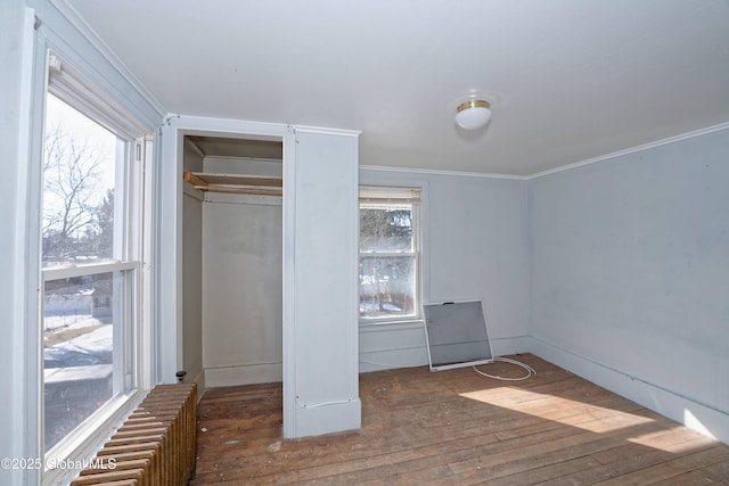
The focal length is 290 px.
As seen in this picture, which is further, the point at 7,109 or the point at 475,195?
the point at 475,195

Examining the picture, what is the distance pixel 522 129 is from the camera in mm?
2195

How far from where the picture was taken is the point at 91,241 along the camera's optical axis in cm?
136

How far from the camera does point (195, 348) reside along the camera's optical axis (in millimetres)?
2646

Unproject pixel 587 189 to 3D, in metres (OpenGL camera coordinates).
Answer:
(2.35, 0.56, -3.07)

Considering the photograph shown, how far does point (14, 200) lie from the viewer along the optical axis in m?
0.86

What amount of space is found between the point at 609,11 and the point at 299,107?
1.53m

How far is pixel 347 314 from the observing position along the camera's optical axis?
7.27ft

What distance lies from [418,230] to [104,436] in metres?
3.05

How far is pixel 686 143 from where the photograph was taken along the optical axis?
91.1 inches

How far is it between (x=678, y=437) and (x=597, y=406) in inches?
19.1

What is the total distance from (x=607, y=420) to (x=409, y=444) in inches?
65.2

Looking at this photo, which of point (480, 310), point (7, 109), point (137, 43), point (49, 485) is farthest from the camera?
point (480, 310)

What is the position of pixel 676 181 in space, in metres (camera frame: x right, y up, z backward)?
(2.55, 0.50, -2.38)

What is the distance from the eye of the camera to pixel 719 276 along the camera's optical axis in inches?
84.1

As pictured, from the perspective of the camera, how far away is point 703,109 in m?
1.87

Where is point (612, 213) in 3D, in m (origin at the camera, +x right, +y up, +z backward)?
(2.41, 0.29, -2.83)

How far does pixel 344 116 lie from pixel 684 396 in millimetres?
3389

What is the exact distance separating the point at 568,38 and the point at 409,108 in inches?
33.9

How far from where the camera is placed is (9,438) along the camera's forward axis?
0.85 meters

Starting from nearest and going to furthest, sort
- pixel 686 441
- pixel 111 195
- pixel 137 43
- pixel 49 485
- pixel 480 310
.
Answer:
pixel 49 485
pixel 137 43
pixel 111 195
pixel 686 441
pixel 480 310

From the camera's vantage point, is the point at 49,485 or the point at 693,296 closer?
the point at 49,485
